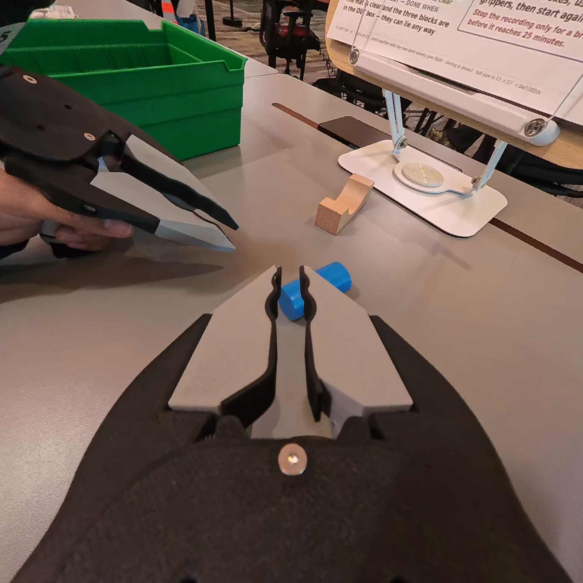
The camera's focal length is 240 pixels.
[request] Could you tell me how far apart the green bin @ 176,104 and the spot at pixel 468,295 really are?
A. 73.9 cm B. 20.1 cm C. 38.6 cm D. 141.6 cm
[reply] C.
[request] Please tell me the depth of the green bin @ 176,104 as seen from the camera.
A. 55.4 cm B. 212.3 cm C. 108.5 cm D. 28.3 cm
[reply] D.
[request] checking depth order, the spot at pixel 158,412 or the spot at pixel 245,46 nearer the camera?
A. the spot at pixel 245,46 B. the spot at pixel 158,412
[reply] B.
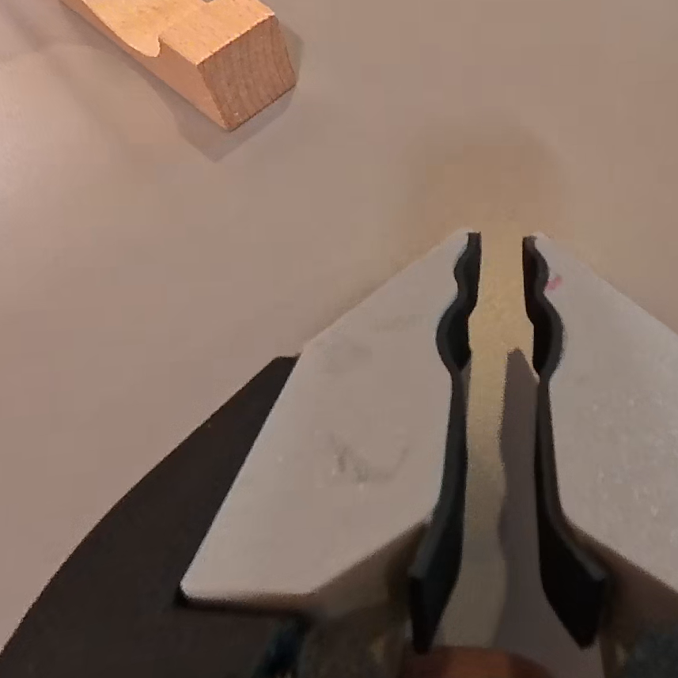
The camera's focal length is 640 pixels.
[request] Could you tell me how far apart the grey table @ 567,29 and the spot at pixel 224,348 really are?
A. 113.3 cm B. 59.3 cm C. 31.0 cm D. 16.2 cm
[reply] D.
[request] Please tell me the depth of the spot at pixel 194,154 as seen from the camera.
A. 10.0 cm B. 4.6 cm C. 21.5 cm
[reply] C.
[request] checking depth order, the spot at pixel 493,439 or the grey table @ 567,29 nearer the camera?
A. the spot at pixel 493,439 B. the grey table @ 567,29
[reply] A.
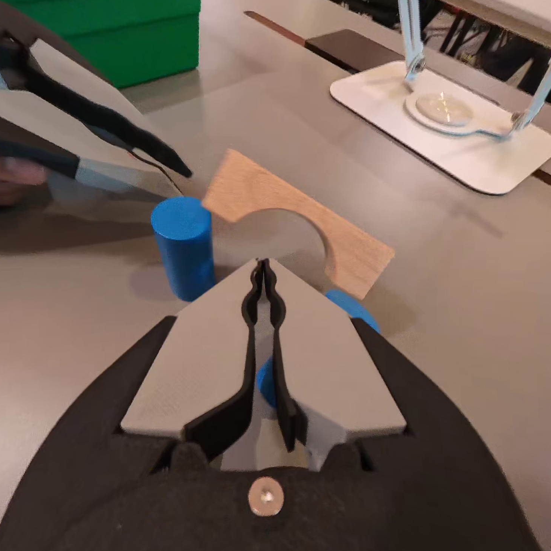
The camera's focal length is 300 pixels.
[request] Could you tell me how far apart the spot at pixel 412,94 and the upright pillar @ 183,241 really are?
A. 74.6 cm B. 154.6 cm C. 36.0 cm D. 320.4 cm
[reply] C.
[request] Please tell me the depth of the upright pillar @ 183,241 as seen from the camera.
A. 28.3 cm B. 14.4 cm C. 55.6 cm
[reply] B.
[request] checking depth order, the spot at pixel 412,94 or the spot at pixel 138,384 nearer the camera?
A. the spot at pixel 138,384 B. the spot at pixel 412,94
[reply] A.
